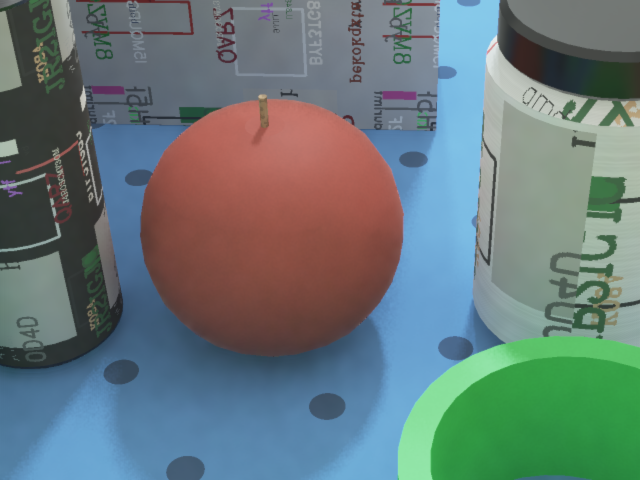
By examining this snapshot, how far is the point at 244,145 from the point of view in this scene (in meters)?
0.353

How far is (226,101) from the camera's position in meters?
0.493

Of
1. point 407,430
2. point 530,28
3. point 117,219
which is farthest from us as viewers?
point 117,219

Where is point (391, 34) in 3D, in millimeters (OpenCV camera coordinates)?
(28, -80, 467)

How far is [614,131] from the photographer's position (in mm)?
320

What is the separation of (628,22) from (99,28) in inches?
9.14

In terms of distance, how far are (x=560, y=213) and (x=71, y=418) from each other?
163 mm

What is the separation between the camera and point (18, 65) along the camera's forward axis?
0.322 m

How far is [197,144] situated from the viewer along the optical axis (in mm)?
359

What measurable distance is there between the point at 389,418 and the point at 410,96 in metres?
0.162

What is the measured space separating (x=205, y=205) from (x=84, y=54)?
0.166 meters

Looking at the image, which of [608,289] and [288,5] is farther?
[288,5]

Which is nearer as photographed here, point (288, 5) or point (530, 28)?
point (530, 28)

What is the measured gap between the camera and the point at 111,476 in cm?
35.4

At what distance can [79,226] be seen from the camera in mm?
364

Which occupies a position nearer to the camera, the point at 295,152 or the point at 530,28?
the point at 530,28

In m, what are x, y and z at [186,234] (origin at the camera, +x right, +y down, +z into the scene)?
(-0.039, -0.002, 0.349)

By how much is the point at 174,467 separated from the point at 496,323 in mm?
112

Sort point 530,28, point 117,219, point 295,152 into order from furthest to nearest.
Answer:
1. point 117,219
2. point 295,152
3. point 530,28

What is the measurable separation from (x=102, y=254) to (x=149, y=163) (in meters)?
0.108

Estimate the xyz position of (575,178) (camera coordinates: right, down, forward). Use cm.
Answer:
(7.1, -1.7, 33.2)

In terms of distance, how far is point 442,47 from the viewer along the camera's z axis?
54.8cm

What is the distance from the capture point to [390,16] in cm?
46.2
